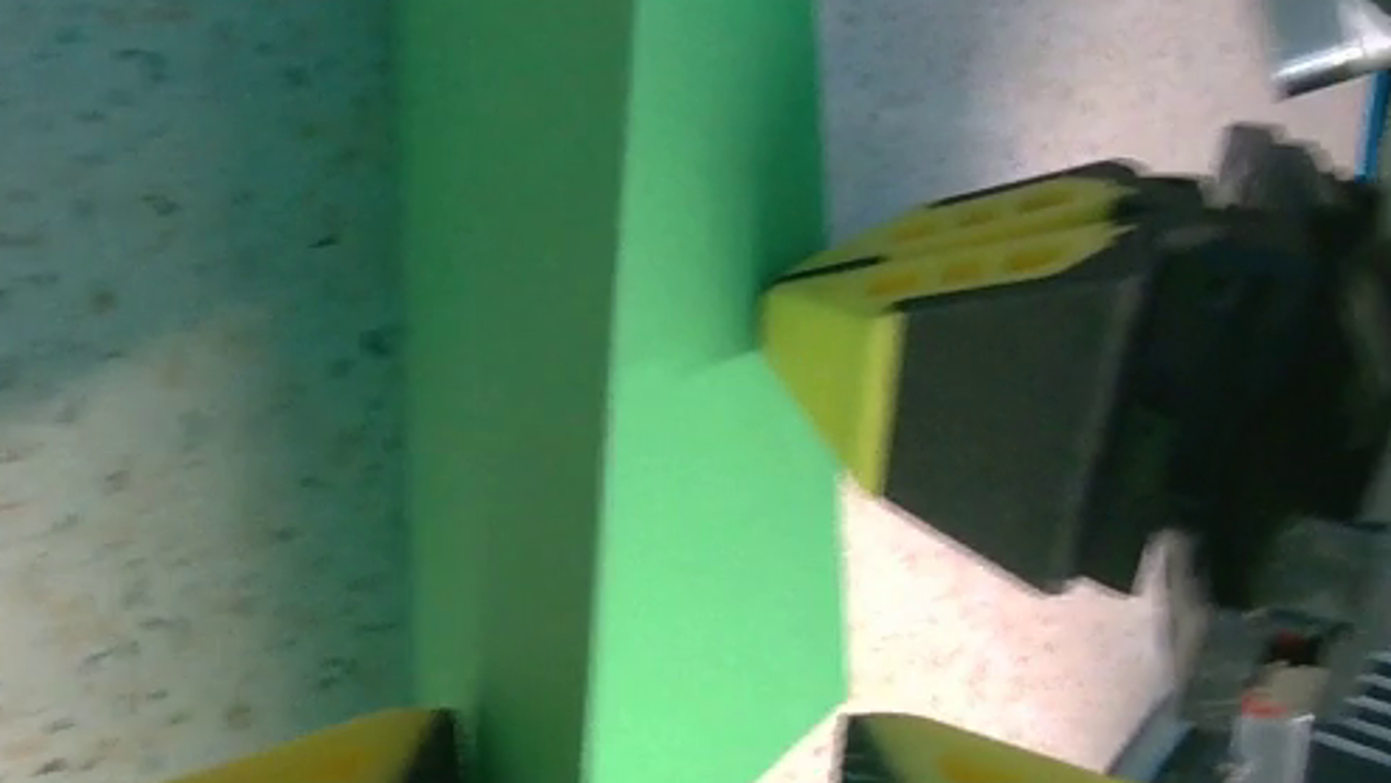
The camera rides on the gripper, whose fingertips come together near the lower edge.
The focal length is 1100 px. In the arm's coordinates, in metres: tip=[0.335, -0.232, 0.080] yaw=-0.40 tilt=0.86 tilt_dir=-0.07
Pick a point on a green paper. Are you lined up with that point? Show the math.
Green paper: pixel (674, 483)
Where the gripper would land if it went straight down: (246, 548)
Error right in the image: about 0.081 m
Error up in the image: about -0.011 m (measured parallel to the ground, though from here the point appears above the landing spot)
Image right, in the arm's axes = (cos(yaw), sin(yaw)) = (cos(-0.40), sin(-0.40)) = (0.921, -0.389)
Image up, in the arm's axes = (-sin(yaw), cos(yaw)) = (0.389, 0.921)
Move = error right * image right + error up * image up = 0.081 * (0.921, -0.389) + (-0.011) * (0.389, 0.921) = (0.070, -0.042) m
Goal = tip + move = (0.335, -0.232) + (0.070, -0.042) = (0.405, -0.274) m
Distance to move = sqrt(0.070^2 + (-0.042)^2) = 0.082 m
Lined up (within 0.02 m)? 0.082 >= 0.02, so no
